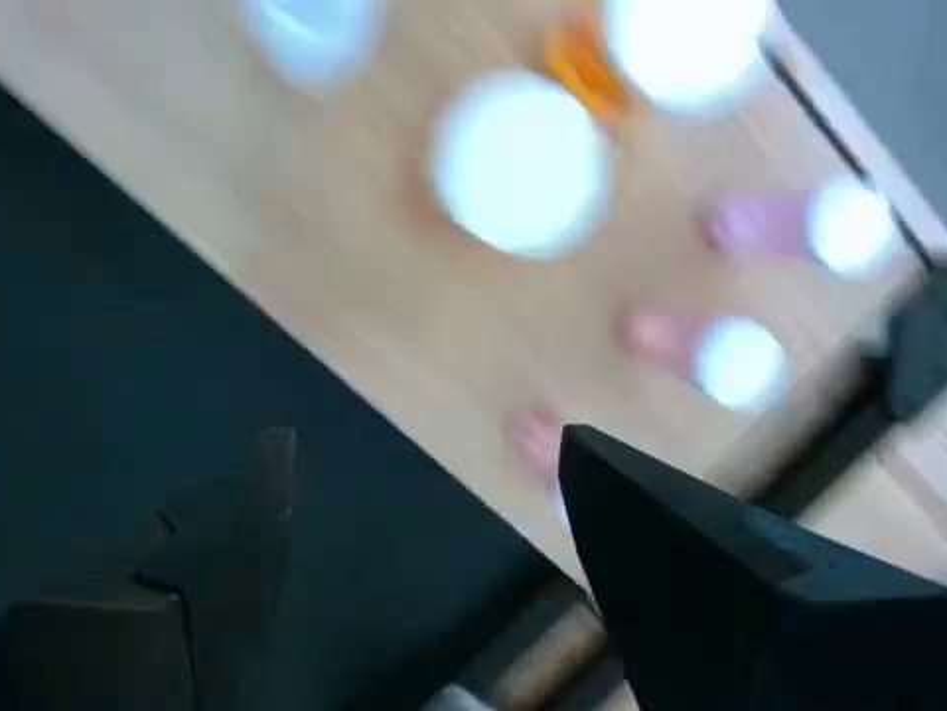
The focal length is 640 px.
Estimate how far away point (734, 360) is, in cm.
19.4
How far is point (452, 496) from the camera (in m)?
0.31
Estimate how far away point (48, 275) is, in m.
0.27
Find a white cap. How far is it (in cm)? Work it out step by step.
Pixel: (519, 155)
Opposite edges: (477, 235), (570, 96)
Size in pixels = √((570 − 477)² + (235 − 96)²) = 167 px
True size ≈ 4.4 cm
Distance = focal length × true size ÷ size in pixels = 640 × 4.4 ÷ 167 = 16.9 cm
